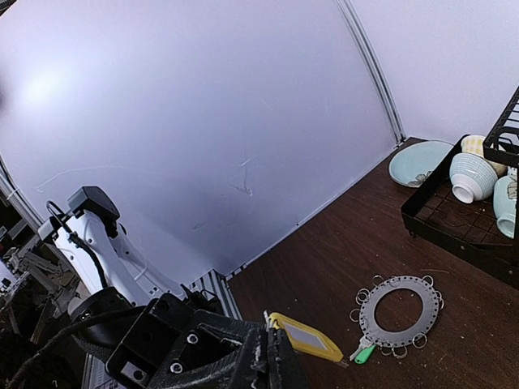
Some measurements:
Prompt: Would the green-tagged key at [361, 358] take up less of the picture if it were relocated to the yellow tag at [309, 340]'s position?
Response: No.

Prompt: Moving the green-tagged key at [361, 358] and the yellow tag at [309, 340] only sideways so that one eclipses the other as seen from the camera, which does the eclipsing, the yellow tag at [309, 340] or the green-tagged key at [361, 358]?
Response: The yellow tag.

